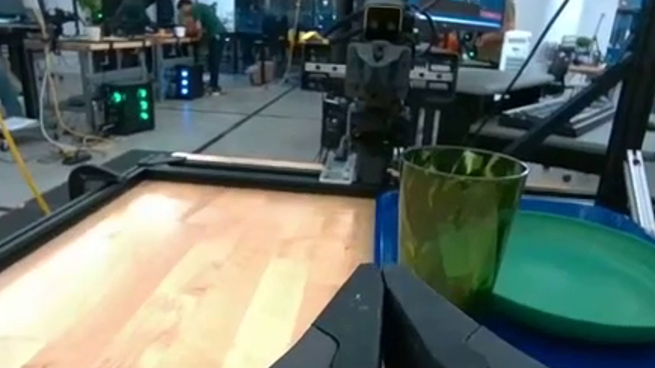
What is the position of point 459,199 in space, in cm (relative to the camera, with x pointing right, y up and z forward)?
(8.6, -1.1, 31.8)

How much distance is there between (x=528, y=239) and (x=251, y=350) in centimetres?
37.2

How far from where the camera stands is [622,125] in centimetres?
70.4

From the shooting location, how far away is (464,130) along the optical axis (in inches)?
41.47

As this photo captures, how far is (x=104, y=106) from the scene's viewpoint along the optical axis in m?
4.232

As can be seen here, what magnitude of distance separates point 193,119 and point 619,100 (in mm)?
4921

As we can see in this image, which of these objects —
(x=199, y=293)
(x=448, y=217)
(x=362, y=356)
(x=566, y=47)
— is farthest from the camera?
(x=566, y=47)

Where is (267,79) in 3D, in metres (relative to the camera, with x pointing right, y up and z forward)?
(-0.667, 1.172, 5.552)

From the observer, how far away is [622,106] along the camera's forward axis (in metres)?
0.703

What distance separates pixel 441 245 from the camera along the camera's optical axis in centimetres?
33.5

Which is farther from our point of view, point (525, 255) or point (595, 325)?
point (525, 255)

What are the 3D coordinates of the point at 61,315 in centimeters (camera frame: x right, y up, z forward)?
(-22.8, -11.3, 41.2)

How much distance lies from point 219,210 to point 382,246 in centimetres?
24.3

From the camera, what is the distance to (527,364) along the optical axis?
6.3 centimetres

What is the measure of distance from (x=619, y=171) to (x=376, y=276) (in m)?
0.746

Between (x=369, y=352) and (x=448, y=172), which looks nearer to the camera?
(x=369, y=352)

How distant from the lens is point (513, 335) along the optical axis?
40.9cm

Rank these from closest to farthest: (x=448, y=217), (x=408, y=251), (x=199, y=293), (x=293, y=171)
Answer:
(x=448, y=217), (x=408, y=251), (x=199, y=293), (x=293, y=171)

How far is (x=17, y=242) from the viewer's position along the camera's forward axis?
1.627 ft

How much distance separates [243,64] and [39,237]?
5.131 meters

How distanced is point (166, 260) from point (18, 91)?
4396 millimetres

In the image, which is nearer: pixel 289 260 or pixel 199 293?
pixel 199 293

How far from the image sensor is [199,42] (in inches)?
198.70
